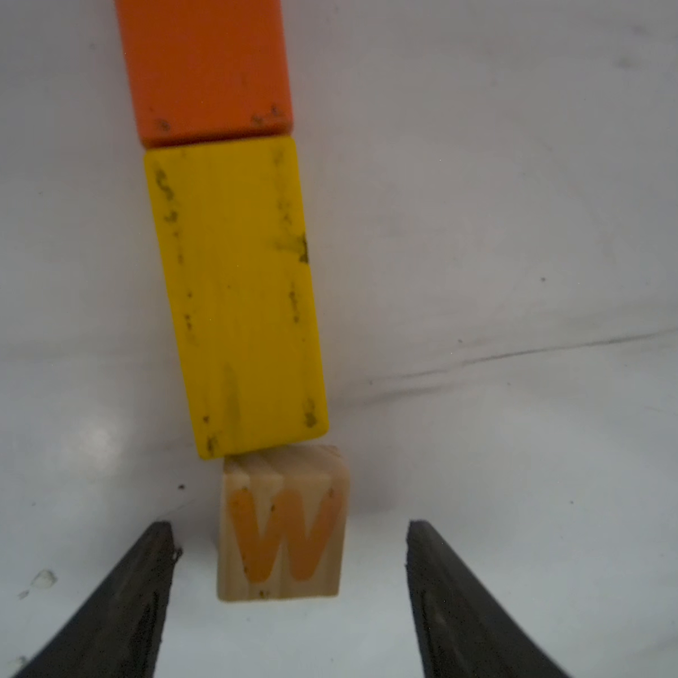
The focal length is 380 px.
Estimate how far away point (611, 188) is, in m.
0.098
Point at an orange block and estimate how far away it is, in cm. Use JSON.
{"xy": [204, 69], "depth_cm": 6.6}
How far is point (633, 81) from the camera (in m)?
0.094
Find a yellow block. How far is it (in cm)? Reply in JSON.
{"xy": [239, 292], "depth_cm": 7.3}
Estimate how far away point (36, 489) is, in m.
0.090
